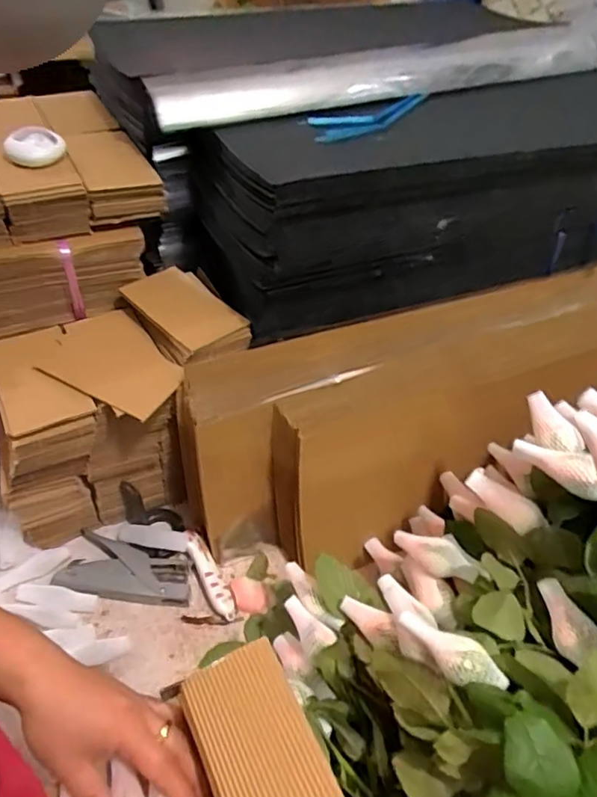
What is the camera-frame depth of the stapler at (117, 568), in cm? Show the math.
Edges: (65, 566), (187, 605)
Actual size across the view ≈ 14.5 cm
Size in pixels = sqrt((187 - 65)^2 + (605 - 566)^2) = 128 px
Focal length ≈ 570 px
Depth = focal length * actual size / size in pixels = 570 * 14.5 / 128 = 64.6 cm
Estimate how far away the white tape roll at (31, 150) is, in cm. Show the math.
Edges: (3, 147), (66, 147)
Actual size across the view ≈ 6.7 cm
Size in pixels = 66 - 3 = 63 px
Depth = focal length * actual size / size in pixels = 570 * 6.7 / 63 = 60.6 cm
